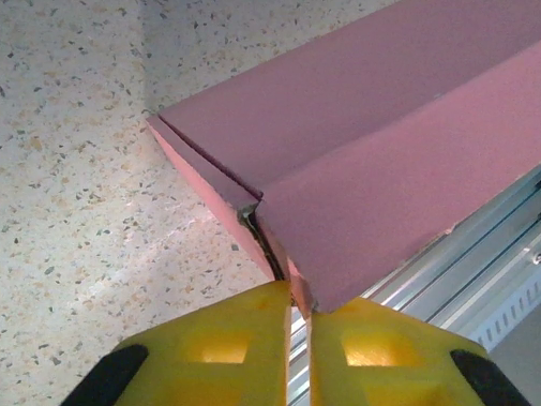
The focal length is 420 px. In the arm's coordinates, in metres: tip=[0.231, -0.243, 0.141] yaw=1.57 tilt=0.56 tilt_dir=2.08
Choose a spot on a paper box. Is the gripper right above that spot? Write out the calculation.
Paper box: pixel (421, 109)
Where the gripper would land: (172, 173)
Offset right in the image ~ 0.030 m
Offset up in the image ~ 0.042 m
Image right, in the arm's axes = (cos(yaw), sin(yaw)) = (cos(1.57), sin(1.57)) = (0.001, 1.000)
Image up, in the arm's axes = (-sin(yaw), cos(yaw)) = (-1.000, 0.001)
Move = offset right * image right + offset up * image up = 0.030 * (0.001, 1.000) + 0.042 * (-1.000, 0.001) = (-0.042, 0.030) m
Goal = tip + move = (0.231, -0.243) + (-0.042, 0.030) = (0.189, -0.213) m
Length of the move = sqrt((-0.042)**2 + 0.030**2) = 0.052 m
Lined up (within 0.02 m)? 0.052 >= 0.02, so no
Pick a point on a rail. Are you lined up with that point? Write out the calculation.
Rail: pixel (485, 260)
Where the gripper would land: (172, 173)
Offset right in the image ~ 0.243 m
Offset up in the image ~ -0.105 m
Image right, in the arm's axes = (cos(yaw), sin(yaw)) = (cos(1.57), sin(1.57)) = (0.001, 1.000)
Image up, in the arm's axes = (-sin(yaw), cos(yaw)) = (-1.000, 0.001)
Move = offset right * image right + offset up * image up = 0.243 * (0.001, 1.000) + (-0.105) * (-1.000, 0.001) = (0.105, 0.243) m
Goal = tip + move = (0.231, -0.243) + (0.105, 0.243) = (0.336, 0.000) m
Length of the move = sqrt(0.105**2 + 0.243**2) = 0.265 m
Lined up (within 0.02 m)? 0.265 >= 0.02, so no
